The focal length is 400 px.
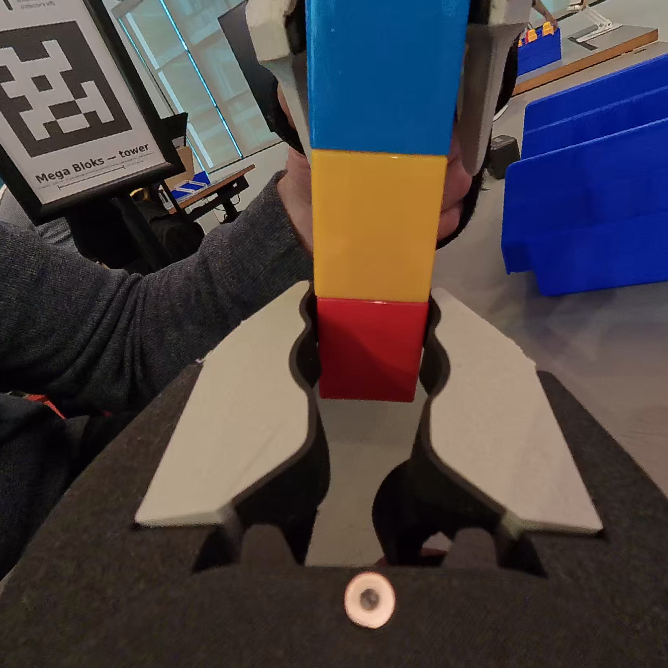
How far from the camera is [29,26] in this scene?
595 millimetres

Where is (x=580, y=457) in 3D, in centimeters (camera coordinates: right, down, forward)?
(4.5, 2.2, 6.9)

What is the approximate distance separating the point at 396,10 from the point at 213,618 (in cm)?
10.1

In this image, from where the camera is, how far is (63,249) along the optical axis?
13.67 inches

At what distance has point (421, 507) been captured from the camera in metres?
0.08

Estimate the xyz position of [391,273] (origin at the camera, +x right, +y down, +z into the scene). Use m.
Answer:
(0.016, -0.016, 0.105)

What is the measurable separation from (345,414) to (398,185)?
201mm

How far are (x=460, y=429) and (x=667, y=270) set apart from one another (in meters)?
0.25

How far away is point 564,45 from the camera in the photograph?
1.88m

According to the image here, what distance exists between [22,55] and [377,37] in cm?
76.3

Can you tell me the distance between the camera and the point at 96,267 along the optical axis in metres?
0.35

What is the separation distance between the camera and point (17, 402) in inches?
13.97

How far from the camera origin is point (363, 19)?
0.243 ft

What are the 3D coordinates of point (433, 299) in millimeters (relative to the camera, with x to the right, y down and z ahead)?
(30, -10, 115)

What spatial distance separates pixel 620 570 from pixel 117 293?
1.238ft

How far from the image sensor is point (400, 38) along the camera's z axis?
75mm

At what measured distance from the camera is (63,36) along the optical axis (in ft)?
2.02

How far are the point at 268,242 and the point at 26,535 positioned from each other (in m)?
0.28
